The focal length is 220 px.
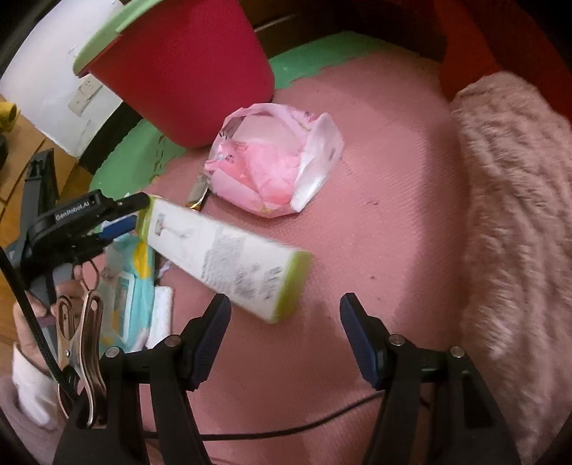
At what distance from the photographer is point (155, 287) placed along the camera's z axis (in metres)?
0.223

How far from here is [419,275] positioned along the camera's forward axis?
150mm

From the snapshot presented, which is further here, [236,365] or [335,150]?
[335,150]

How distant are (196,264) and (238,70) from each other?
222 mm

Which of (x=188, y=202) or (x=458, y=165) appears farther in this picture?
(x=188, y=202)

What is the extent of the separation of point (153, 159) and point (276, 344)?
1.464 feet

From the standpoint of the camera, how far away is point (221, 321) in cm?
9.6

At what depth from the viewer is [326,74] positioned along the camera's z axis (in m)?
0.290

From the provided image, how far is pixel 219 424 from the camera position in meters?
0.156

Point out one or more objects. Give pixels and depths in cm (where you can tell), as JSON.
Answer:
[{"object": "blue-and-yellow wipes pack", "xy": [128, 286], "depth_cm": 22.6}, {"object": "white tissue", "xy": [163, 318], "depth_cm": 20.5}, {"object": "red bin", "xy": [179, 72], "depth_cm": 16.3}, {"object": "fluffy pink rug", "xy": [511, 215]}, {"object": "crumpled pink plastic bag", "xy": [275, 161], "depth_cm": 17.1}]

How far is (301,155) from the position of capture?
6.73 inches

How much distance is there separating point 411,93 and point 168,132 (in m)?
0.340

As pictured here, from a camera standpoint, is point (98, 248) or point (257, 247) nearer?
point (257, 247)

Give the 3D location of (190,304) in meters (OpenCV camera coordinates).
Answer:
(-0.103, 0.071, 0.217)

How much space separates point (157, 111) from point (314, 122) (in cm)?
19.4

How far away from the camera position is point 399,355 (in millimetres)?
68

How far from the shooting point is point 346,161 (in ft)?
0.695

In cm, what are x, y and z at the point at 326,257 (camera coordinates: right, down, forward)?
(3.4, 1.5, 18.4)
